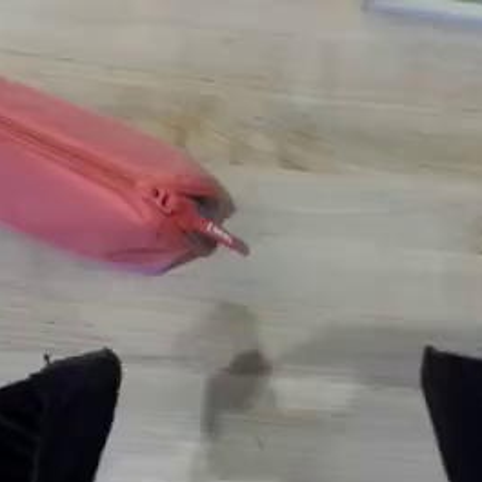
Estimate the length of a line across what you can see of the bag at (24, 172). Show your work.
True span ≈ 8.1 cm
Opposite edges: (5, 224), (54, 97)
Span in the image = √((54 - 5)² + (224 - 97)²) = 136 px
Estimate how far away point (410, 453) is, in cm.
42.5
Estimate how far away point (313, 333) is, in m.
0.432
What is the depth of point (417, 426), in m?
0.427
